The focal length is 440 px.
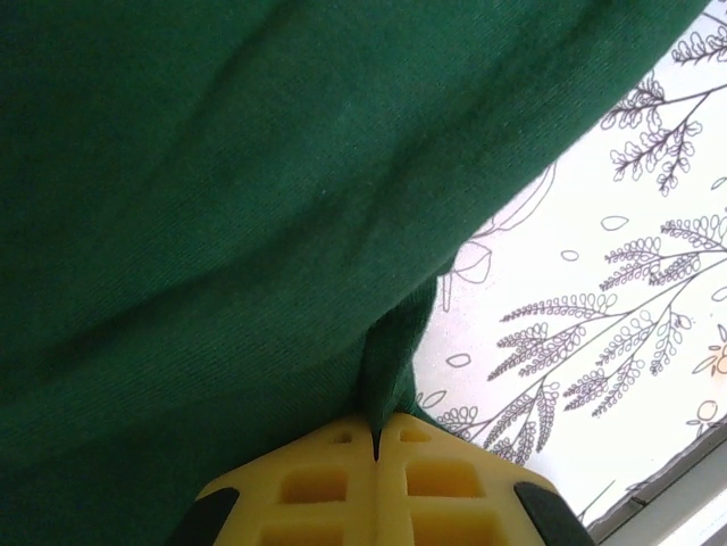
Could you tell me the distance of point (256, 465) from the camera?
7.0 cm

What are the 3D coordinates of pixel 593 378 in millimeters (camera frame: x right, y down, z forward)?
(54, 25, 106)

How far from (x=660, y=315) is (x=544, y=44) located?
0.069m

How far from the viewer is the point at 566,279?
101 millimetres

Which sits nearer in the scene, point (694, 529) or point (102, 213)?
point (102, 213)

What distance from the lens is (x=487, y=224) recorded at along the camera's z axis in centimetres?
9.6

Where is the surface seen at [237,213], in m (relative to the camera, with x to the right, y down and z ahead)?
(-0.023, -0.011, 0.079)

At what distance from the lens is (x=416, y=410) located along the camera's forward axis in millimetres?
96

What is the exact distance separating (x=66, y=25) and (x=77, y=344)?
0.054m

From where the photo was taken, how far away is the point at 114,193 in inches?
3.06

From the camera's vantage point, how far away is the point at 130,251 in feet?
0.253

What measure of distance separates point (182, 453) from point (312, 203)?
2.17 inches

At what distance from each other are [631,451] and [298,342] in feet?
0.298

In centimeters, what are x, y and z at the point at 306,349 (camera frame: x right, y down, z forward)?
(-1.1, 1.4, 8.1)

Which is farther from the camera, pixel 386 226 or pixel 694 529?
pixel 694 529

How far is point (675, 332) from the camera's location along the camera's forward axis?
108mm

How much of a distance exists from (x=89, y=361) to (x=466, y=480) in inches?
2.63

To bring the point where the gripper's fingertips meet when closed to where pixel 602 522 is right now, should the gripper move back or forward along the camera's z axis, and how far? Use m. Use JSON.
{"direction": "forward", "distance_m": 0.019}

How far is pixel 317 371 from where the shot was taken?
0.277 feet

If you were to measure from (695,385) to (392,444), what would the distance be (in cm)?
8.7

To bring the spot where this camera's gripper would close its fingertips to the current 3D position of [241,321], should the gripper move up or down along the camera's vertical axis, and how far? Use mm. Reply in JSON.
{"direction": "up", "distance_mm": 26}

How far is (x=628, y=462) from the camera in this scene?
4.36 inches

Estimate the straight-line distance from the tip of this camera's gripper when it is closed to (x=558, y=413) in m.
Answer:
0.045

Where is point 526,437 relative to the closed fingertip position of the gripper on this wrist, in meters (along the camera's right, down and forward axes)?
(0.036, 0.004, 0.011)

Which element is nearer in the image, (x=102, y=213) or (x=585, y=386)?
(x=102, y=213)
